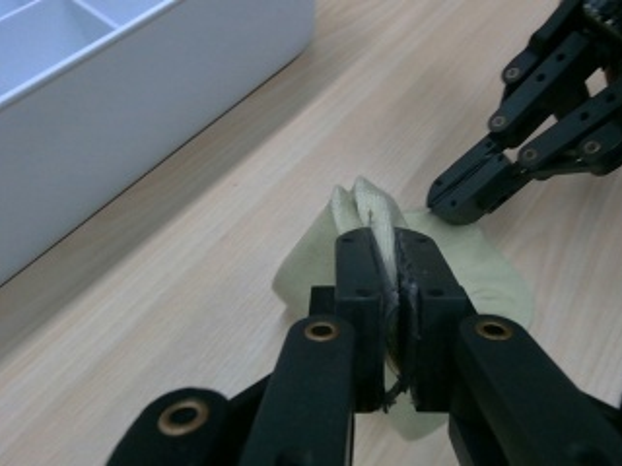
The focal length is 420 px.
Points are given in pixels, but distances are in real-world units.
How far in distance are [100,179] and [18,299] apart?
0.208 ft

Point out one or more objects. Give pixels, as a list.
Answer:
- fabric (374, 206)

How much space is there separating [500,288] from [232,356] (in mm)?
125

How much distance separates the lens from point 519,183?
17.4 centimetres

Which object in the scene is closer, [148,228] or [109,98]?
[109,98]

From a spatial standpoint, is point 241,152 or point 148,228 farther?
point 241,152

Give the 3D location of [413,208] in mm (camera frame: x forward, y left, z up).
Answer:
(214, -53, 13)

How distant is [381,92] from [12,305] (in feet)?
0.72

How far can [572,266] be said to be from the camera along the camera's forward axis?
20.0 cm

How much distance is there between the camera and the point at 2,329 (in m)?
0.19

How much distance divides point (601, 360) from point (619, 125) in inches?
4.10

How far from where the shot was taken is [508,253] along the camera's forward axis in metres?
0.20

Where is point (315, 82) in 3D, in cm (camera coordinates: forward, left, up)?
(26.4, -0.4, 9.4)

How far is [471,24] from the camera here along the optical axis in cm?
29.3

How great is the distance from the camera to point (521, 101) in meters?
0.17

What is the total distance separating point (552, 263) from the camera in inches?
7.92

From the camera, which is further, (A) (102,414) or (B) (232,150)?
(B) (232,150)

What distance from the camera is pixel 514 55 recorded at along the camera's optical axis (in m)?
0.28
